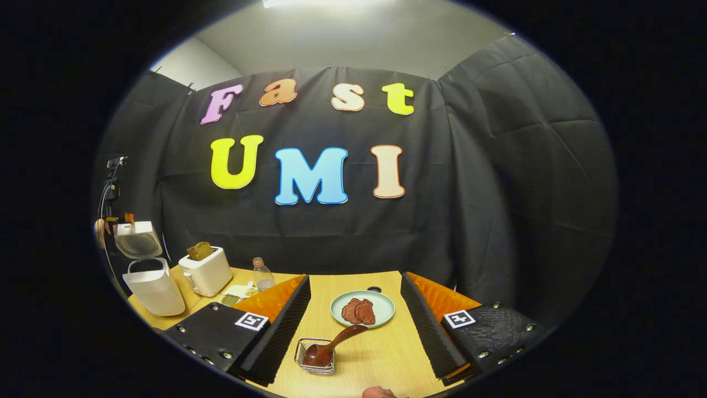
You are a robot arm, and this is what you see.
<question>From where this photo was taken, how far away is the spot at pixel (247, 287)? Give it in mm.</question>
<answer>544</answer>
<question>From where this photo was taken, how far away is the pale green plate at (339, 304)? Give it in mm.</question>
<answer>493</answer>
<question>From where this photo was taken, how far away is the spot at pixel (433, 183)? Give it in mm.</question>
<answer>899</answer>
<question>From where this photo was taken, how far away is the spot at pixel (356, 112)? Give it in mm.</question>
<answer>883</answer>
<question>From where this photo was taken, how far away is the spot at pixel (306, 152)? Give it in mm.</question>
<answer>852</answer>
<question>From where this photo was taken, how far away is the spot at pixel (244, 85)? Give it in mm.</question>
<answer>767</answer>
